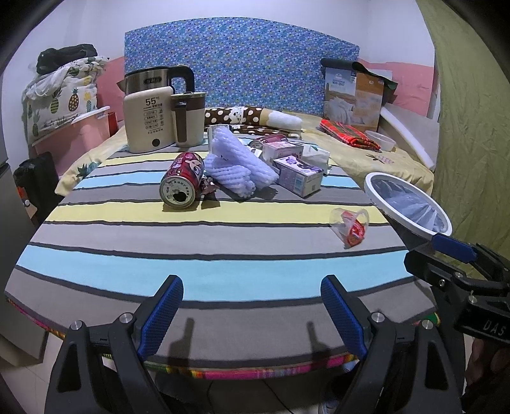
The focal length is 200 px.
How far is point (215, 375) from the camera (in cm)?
10.5
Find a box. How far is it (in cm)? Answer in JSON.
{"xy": [300, 177], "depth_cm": 27.1}
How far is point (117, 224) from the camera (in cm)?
20.8
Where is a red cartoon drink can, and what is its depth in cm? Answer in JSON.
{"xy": [179, 186], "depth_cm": 22.4}
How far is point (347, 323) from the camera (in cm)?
7.3
